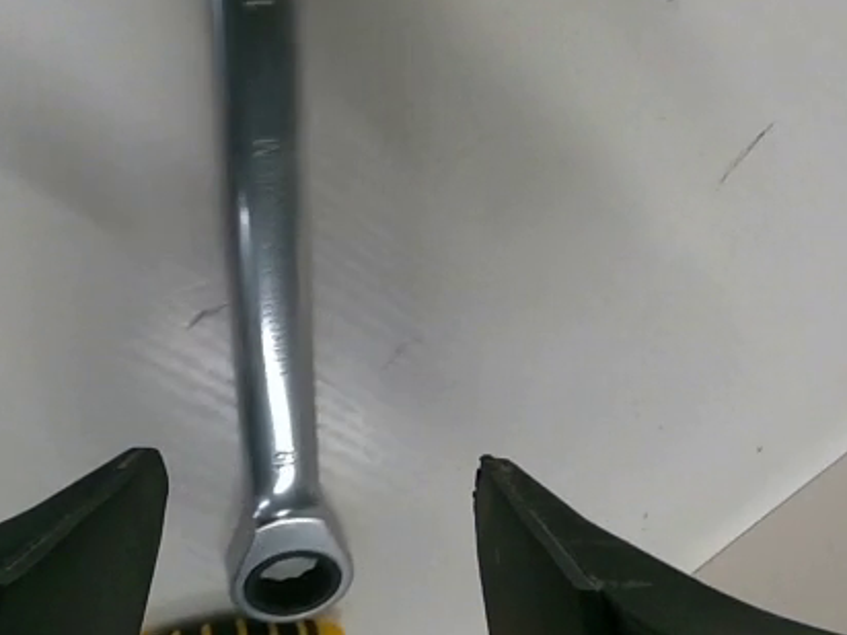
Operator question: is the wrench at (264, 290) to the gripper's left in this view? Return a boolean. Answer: True
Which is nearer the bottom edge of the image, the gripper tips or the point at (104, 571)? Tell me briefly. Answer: The point at (104, 571) is nearer the bottom of the image than the gripper tips.
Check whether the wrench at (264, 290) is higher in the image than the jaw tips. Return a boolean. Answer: True.
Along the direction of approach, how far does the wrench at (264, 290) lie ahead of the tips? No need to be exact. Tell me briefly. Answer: Estimated 2 in.
